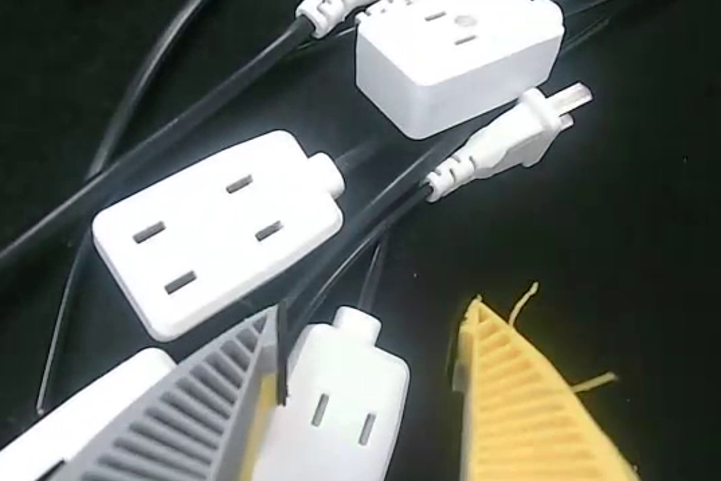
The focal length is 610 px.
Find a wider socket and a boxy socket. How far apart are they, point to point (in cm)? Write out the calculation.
Wider socket: pixel (220, 226), depth ~ 13.2 cm
Boxy socket: pixel (461, 45), depth ~ 14.8 cm
Gap across the image ~ 7.0 cm
Depth gap = 14.8 - 13.2 = 1.6 cm
Distance = sqrt(gap across the image**2 + depth gap**2) = sqrt(7.0**2 + 1.6**2) = 7.2 cm
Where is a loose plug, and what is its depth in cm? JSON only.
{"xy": [510, 140], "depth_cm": 16.0}
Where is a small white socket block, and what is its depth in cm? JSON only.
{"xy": [328, 449], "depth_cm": 13.0}
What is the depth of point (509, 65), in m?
0.151
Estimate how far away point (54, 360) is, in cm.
13.3
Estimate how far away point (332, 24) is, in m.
0.155
